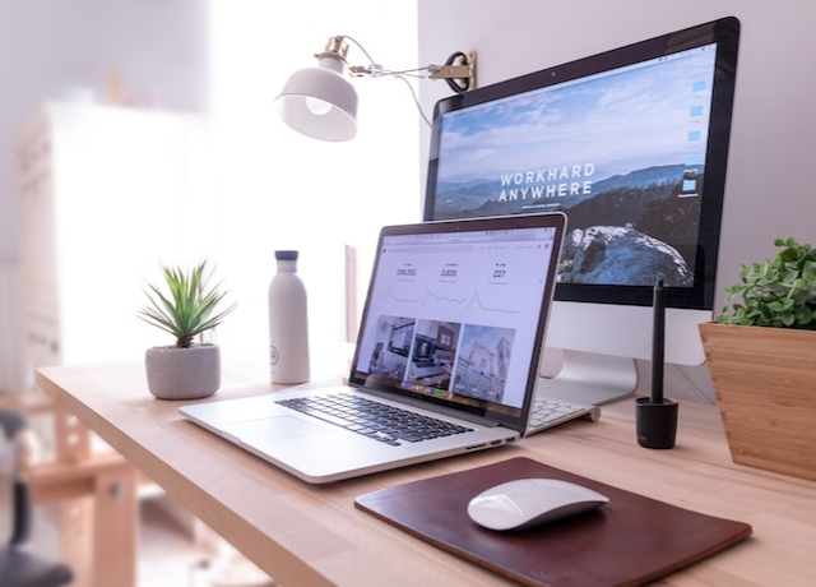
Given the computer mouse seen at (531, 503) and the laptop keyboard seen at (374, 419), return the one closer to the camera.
the computer mouse

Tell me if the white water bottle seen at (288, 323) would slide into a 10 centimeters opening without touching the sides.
yes

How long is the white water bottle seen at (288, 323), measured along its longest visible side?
around 18.3 centimeters

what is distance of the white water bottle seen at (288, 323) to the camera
around 130.6 centimeters

